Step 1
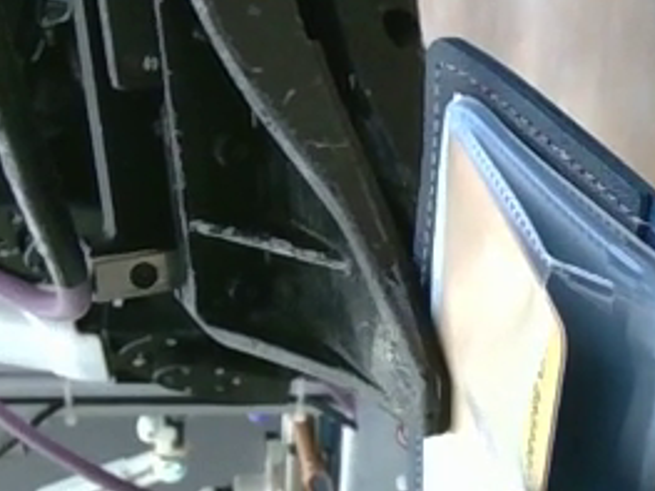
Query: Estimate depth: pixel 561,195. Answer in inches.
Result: 5.8 inches.
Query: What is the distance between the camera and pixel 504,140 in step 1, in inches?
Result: 6.3 inches.
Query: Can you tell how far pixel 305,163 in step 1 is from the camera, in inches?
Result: 8.0 inches.
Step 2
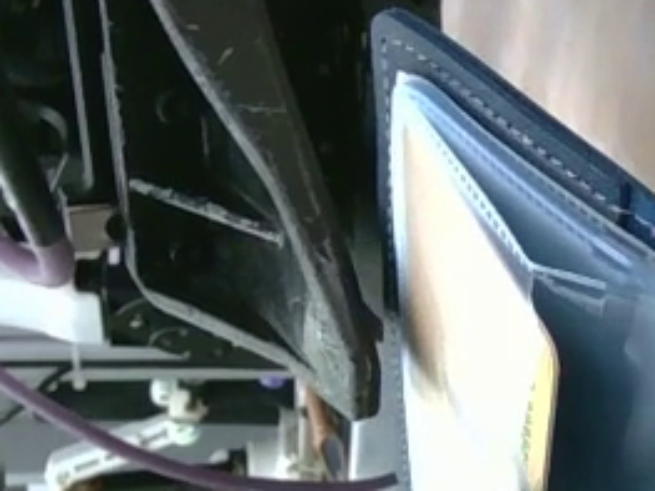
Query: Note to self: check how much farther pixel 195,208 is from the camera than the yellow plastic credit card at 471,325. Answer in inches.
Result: 2.2 inches.
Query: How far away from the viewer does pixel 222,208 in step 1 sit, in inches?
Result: 9.3 inches.
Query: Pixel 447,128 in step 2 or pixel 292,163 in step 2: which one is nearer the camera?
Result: Pixel 447,128 in step 2.
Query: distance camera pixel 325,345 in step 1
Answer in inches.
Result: 8.7 inches.
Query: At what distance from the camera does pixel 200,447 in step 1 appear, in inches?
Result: 57.9 inches.
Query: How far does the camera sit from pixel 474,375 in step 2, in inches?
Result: 6.4 inches.
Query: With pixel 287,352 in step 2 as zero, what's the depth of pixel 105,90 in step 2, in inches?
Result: 1.2 inches.
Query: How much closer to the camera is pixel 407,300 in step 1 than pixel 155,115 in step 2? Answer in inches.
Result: 1.3 inches.
